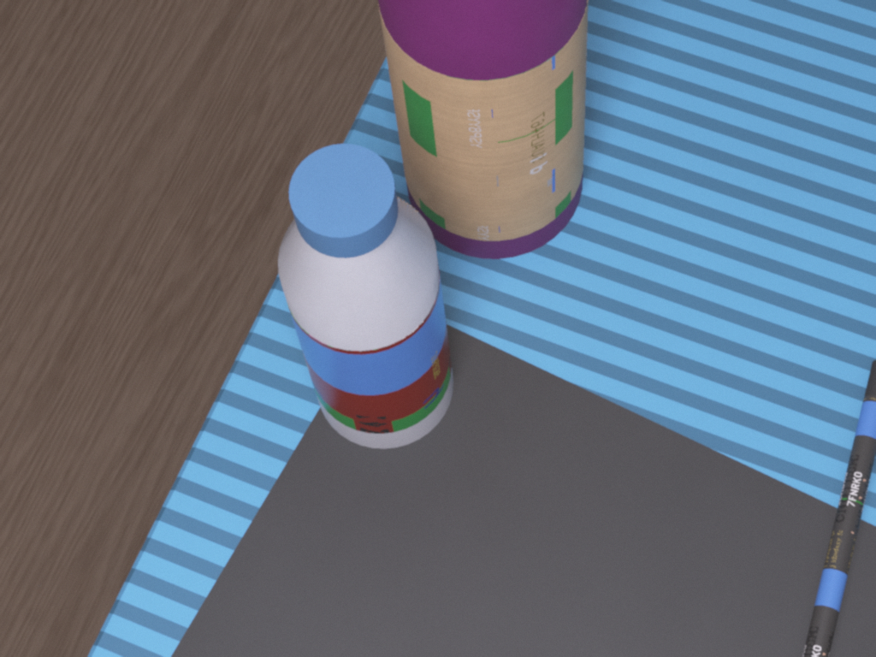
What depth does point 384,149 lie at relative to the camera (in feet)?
2.272

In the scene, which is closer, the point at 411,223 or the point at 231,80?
the point at 411,223

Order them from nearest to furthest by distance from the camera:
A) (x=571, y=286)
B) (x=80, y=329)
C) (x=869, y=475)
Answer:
(x=869, y=475) → (x=571, y=286) → (x=80, y=329)

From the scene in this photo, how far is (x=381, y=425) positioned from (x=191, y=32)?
1.253 m

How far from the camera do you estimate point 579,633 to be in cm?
61.3

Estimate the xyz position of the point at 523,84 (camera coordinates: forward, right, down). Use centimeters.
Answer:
(56.5, 2.6, -7.5)

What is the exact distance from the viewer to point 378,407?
1.993ft

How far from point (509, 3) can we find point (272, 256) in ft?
3.897

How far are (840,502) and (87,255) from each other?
3.932 feet

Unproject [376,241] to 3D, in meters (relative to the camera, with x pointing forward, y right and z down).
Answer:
(0.524, -0.017, -0.025)

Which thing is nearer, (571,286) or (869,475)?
(869,475)

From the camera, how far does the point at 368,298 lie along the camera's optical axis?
21.34 inches

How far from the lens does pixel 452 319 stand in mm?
663

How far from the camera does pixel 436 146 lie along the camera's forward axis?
0.605m

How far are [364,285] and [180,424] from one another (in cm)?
113.0

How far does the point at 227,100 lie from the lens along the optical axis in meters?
1.778

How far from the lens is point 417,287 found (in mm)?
551

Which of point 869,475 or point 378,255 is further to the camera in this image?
point 869,475

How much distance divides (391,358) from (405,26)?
0.102m

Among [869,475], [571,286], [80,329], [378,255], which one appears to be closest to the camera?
[378,255]

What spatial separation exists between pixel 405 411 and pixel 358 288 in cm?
8.8

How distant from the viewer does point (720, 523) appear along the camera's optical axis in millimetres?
625

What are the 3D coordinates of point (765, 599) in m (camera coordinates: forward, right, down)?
(0.614, 0.109, 0.090)
